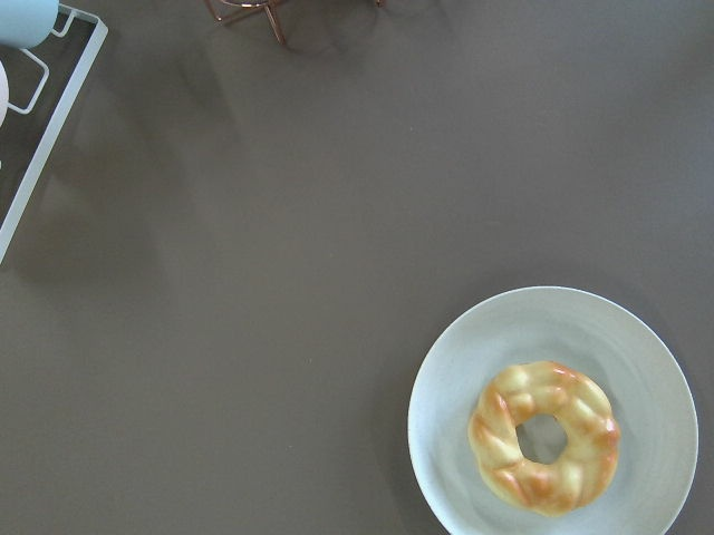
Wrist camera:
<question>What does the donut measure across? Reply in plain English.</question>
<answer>Something like 3.8 in.</answer>
